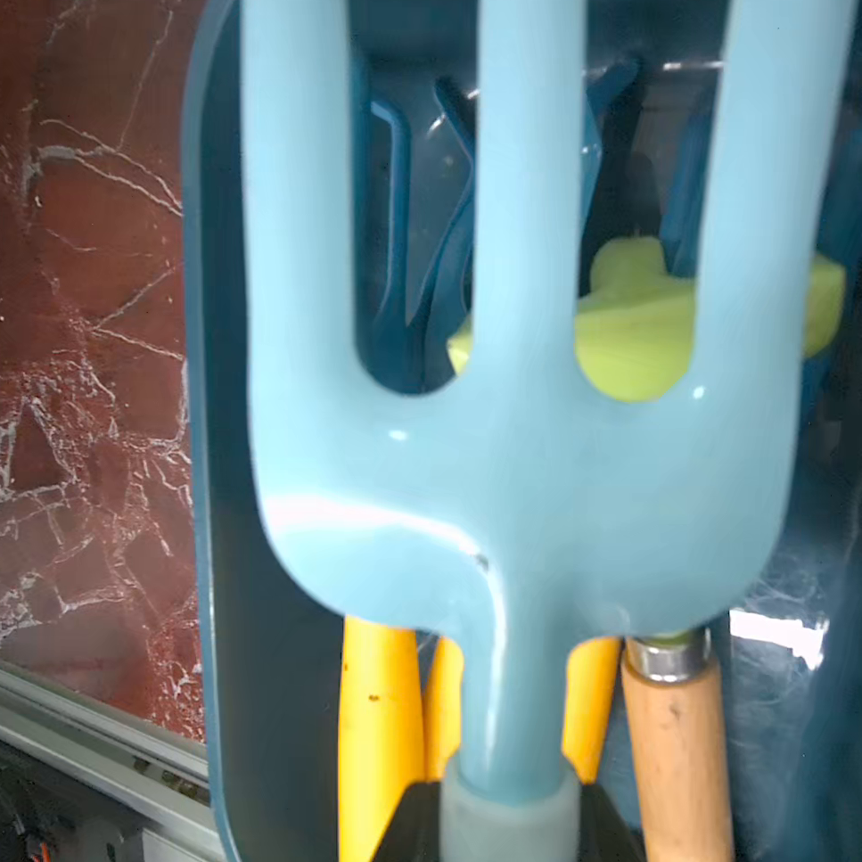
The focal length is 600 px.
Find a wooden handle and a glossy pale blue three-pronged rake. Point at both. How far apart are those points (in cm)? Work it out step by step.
Wooden handle: pixel (673, 714), depth ≈ 14.1 cm
Glossy pale blue three-pronged rake: pixel (507, 547), depth ≈ 6.8 cm
Offset in the image plane ≈ 6.0 cm
Depth offset = 14.1 − 6.8 = 7.3 cm
Distance = √(offset in the image plane² + depth offset²) = √(6.0² + 7.3²) = 9.4 cm
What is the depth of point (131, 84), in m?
0.220
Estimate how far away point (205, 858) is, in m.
0.293
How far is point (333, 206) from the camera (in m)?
0.069
